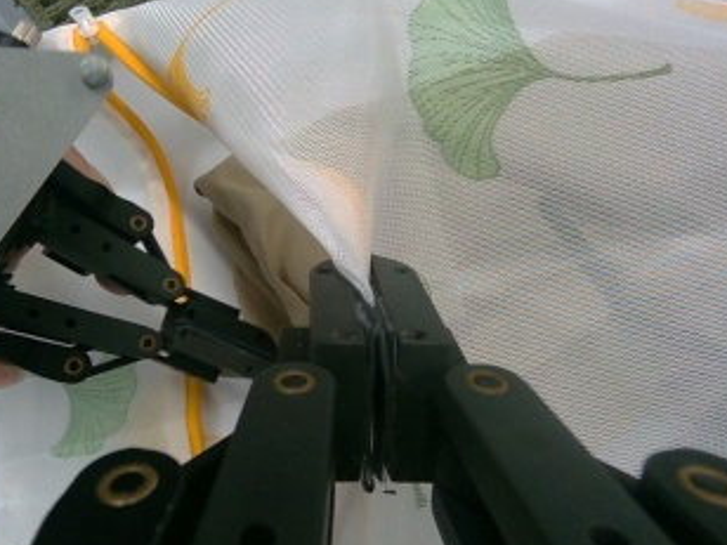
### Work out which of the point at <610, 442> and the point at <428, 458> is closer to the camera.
the point at <428, 458>

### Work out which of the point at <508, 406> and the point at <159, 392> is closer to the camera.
the point at <508, 406>

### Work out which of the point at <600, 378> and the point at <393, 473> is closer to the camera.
the point at <393, 473>

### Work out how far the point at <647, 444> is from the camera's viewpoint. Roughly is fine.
roughly 20 cm

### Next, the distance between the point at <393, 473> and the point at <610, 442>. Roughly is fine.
roughly 15 cm

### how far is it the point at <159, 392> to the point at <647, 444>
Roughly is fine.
roughly 19 cm

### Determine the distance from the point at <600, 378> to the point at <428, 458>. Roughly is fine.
roughly 14 cm

